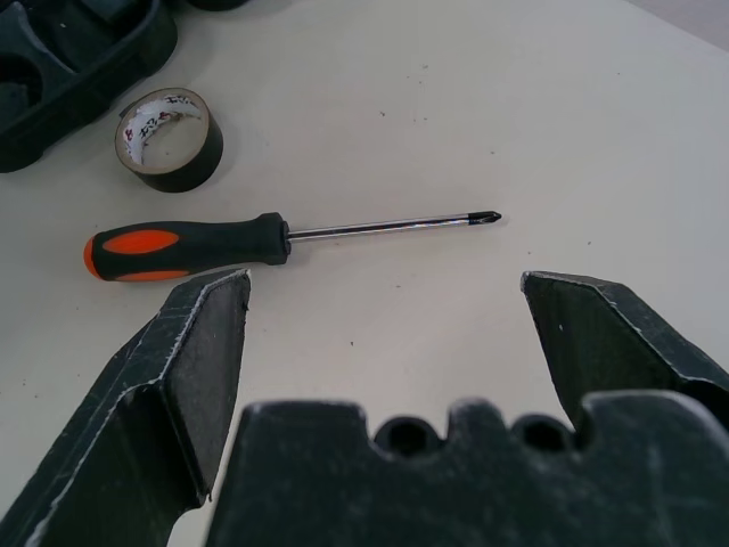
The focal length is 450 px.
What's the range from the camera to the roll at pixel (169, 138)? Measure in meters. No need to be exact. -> Roughly 0.23 meters.
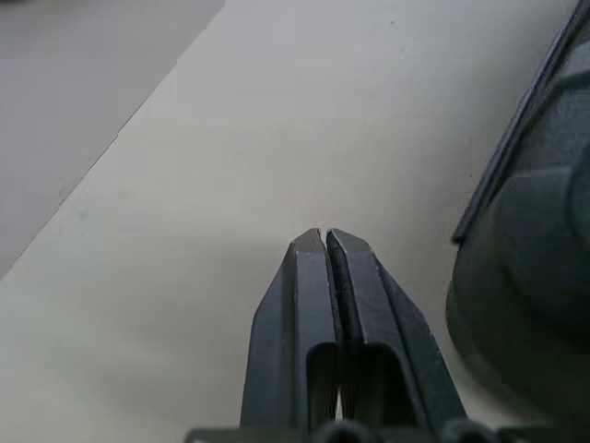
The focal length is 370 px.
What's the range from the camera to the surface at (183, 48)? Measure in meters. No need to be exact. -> Roughly 0.21 meters.
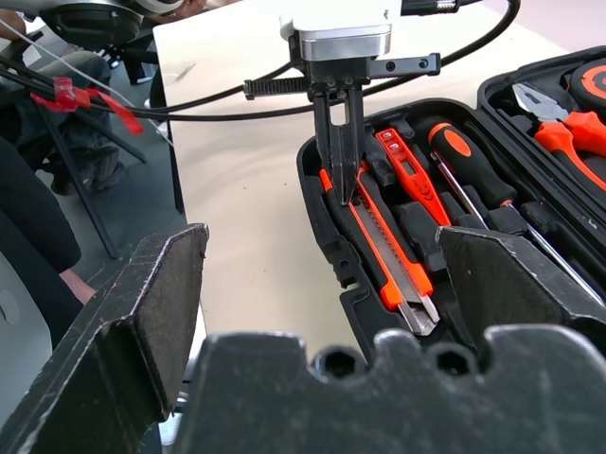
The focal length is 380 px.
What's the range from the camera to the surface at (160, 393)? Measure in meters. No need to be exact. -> Roughly 0.07 meters.
